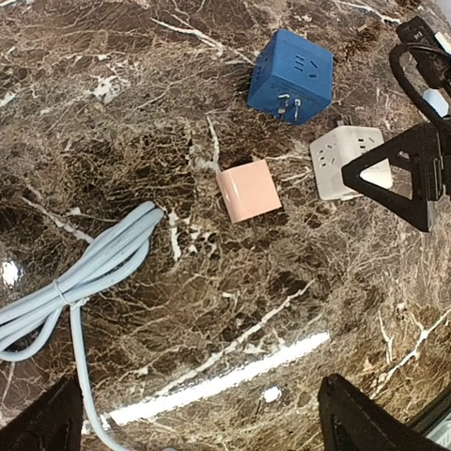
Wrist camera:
Query: Moving the white cube-shaped socket adapter @ [346, 143] which way, left or right, would make it less off-centre in the picture?
Result: Left.
Query: Sweeping left in the camera image, does the gripper travel away from or toward the white cube-shaped socket adapter @ [346, 143]?
Result: Away from.
Query: Is the statement 'the blue cube-shaped socket adapter @ [291, 84] is to the left of the gripper, as the camera sees it' true or false?
Result: False.
Query: If a tag for the gripper must sit beside it facing away from the blue cube-shaped socket adapter @ [291, 84], should it go on the gripper's left or right side?
Result: Left.
